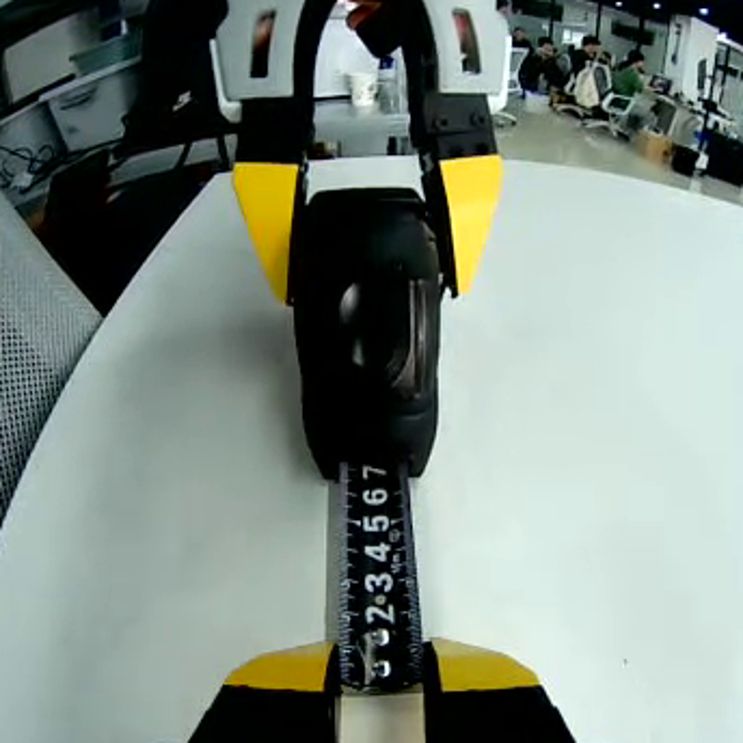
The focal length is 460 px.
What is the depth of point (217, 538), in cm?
15.1
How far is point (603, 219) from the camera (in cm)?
32.8
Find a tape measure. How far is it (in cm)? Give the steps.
Pixel: (379, 579)
Opposite edges: (340, 578), (415, 576)
Size in pixels = √((415 − 340)² + (578 − 576)²) = 75 px
True size ≈ 2.1 cm
Distance from the camera = focal length × true size ÷ size in pixels = 460 × 2.1 ÷ 75 = 12.9 cm
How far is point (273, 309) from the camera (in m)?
0.240
